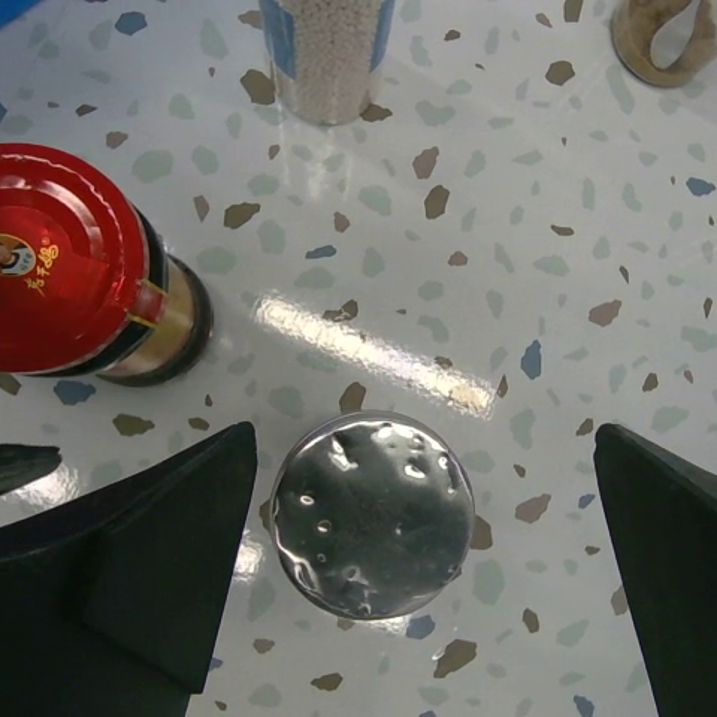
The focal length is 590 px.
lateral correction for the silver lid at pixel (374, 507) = 1.4 centimetres to the left
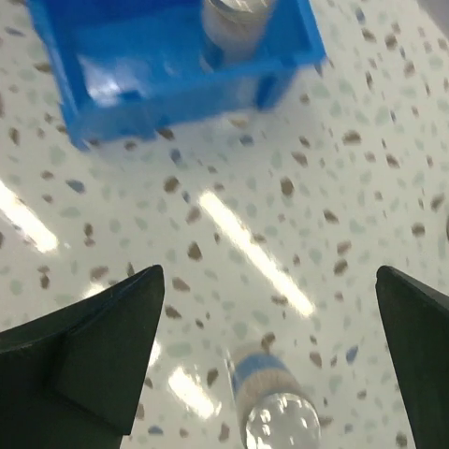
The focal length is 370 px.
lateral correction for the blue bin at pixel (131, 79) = 15.3 centimetres to the left
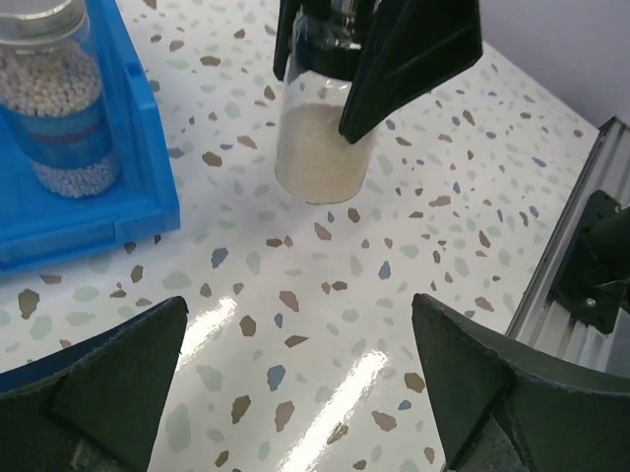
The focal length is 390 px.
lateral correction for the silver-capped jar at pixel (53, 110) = 14.3 centimetres to the left
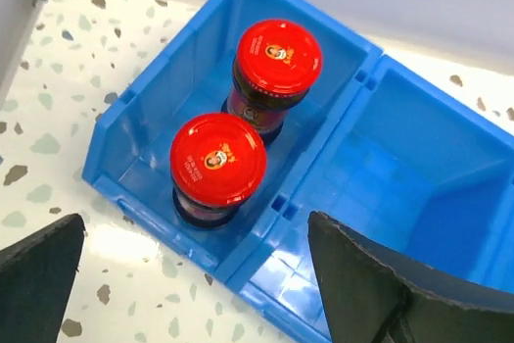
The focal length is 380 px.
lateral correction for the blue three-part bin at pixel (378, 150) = 18.8 centimetres to the right
